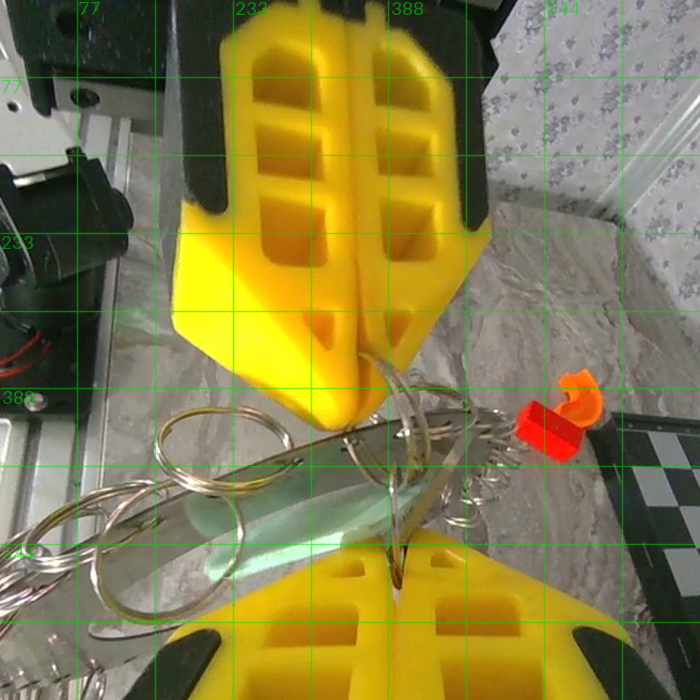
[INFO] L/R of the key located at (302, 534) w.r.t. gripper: Left
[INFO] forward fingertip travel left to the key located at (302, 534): 1.1 cm
